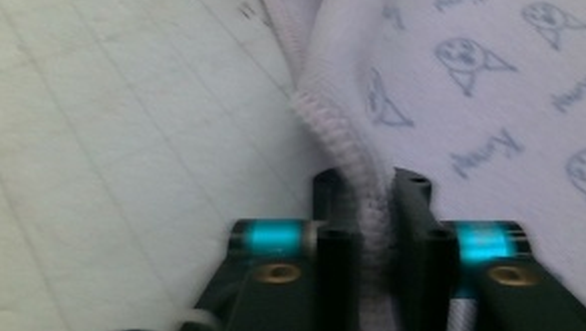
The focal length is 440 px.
(1) Quick one: depth of the spot at (211,19), in millimeters? Format: JSON
Solution: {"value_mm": 161}
(2) closest to cam between the spot at (147,231) and the spot at (93,89)? Format: JSON
Solution: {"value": "spot at (147,231)"}
(3) So how far away from us is the spot at (133,29) in this picture, in millimeters? Format: JSON
Solution: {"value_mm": 153}
(4) Could you estimate how far the spot at (492,245) is from the camera, in millimeters? Format: JSON
Solution: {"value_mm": 75}
(5) Given the spot at (480,79) and the spot at (530,161), return the one closer to the camera. Format: JSON
Solution: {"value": "spot at (530,161)"}
(6) Taking depth into account, what's the distance between the spot at (93,89) and the spot at (133,29), in millimeters? Format: JSON
Solution: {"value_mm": 30}
(7) If you stretched a string from the spot at (492,245) straight to the spot at (147,231), how long would it be, in millimeters? Format: JSON
Solution: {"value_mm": 80}
